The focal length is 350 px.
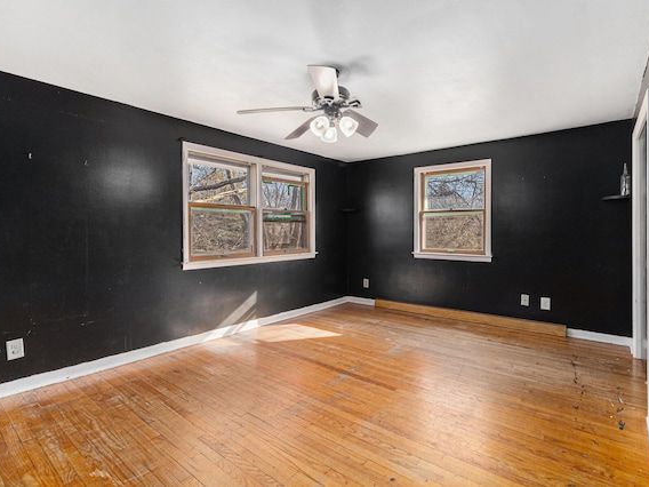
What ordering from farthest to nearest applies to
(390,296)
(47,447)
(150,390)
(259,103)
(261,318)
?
(390,296), (261,318), (259,103), (150,390), (47,447)

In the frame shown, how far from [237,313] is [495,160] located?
153 inches

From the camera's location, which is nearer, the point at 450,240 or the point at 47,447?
the point at 47,447

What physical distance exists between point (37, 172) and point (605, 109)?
513cm

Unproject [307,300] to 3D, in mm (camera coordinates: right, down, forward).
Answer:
(-253, 875, 5395)

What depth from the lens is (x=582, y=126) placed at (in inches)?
153

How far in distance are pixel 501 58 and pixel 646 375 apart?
2859 mm

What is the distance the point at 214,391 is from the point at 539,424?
2.31m

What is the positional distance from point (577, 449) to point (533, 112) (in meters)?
3.01

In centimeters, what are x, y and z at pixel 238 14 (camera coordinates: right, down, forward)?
(-48, -127, 196)

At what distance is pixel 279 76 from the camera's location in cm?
271

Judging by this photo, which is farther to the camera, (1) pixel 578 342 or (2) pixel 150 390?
(1) pixel 578 342

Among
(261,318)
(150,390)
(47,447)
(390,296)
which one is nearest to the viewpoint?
(47,447)

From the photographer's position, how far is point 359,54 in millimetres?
2343

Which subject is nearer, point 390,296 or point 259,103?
point 259,103

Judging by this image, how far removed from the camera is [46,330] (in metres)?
2.92

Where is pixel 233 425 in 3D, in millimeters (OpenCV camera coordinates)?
(-584, 1175, 2266)

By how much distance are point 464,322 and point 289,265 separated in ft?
8.38

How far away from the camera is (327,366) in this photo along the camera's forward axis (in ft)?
10.6

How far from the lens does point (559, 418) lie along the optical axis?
225cm

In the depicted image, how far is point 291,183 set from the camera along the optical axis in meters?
5.18

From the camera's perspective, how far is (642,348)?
3212 millimetres

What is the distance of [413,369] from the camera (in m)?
3.12
